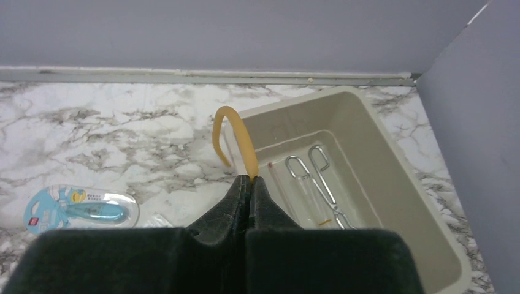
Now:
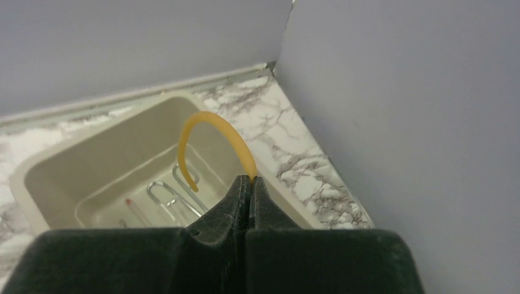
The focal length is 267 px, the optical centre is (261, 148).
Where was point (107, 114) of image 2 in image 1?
[264, 87]
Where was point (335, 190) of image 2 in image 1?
[455, 219]
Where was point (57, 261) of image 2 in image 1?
on the gripper
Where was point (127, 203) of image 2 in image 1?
[269, 166]
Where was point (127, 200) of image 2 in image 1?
[269, 164]
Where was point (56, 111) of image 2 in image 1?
[228, 74]
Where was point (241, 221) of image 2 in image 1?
on the gripper
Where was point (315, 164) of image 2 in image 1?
[440, 187]
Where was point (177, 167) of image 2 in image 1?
[316, 149]
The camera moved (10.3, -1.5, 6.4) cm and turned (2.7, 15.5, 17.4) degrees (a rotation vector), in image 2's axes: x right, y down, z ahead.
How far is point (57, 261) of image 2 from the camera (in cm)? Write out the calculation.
In image 1: it moves with the camera, so can't triangulate
Depth by eye ≈ 3.2 cm
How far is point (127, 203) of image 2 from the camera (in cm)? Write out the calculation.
In image 1: (269, 166)
Lens distortion: small
With the camera's turn undone = (269, 166) rotated by (-2.7, -15.5, -17.4) degrees = (204, 187)
Parallax in x = 204 − 127 = 77 px
Pixels from centre = 204 − 261 = -57 px
Depth = (focal length × move right − pixels from centre × move ahead) / parallax = (267 × 10.3 − (-57) × 6.4) / 77 = (2750.1 − (-364.8)) / 77 = 3114.9 / 77 = 40.5 cm
